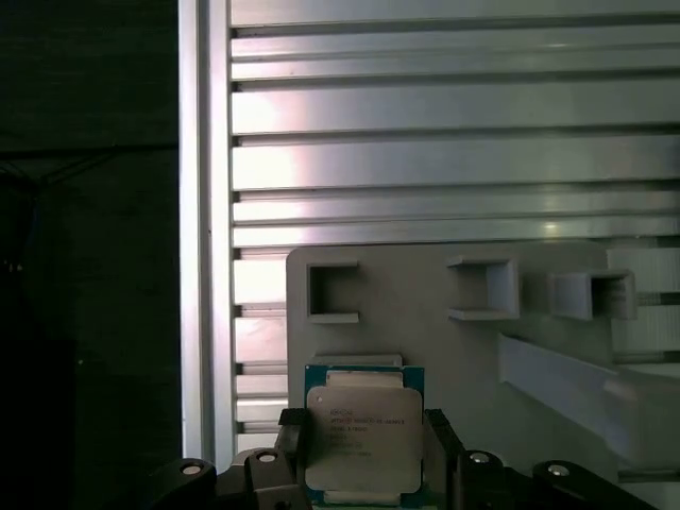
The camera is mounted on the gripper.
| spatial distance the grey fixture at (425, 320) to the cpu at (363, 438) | 0.143 meters. |
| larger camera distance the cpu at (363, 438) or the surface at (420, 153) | The surface at (420, 153). |
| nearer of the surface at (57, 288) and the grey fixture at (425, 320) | The grey fixture at (425, 320). |
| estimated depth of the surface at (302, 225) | 0.295 meters. |
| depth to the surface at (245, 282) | 0.294 meters. |
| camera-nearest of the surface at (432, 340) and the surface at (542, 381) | The surface at (542, 381). |
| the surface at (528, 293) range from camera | 0.283 meters. |
